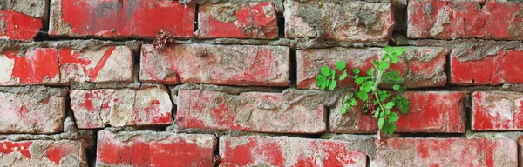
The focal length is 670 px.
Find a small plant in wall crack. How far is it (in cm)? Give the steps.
Position in the image: (371, 90)
Edges: (323, 66), (408, 111)
Apparent size = √((408 - 323)² + (111 - 66)²) = 96 px
Real size ≈ 15.7 cm
Distance from the camera = focal length × real size / apparent size = 670 × 15.7 / 96 = 109.6 cm
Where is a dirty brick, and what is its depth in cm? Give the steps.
Position in the image: (408, 64)
Edges: (296, 61), (444, 64)
Apparent size = √((444 - 296)² + (64 - 61)²) = 148 px
Real size ≈ 24.8 cm
Distance from the camera = focal length × real size / apparent size = 670 × 24.8 / 148 = 112.3 cm
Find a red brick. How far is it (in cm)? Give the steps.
Position in the image: (216, 65)
Edges: (141, 63), (288, 65)
Apparent size = √((288 - 141)² + (65 - 63)²) = 147 px
Real size ≈ 24.5 cm
Distance from the camera = focal length × real size / apparent size = 670 × 24.5 / 147 = 111.7 cm
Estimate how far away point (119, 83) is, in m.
1.127
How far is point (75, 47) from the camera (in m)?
1.125
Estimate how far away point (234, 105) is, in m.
1.120
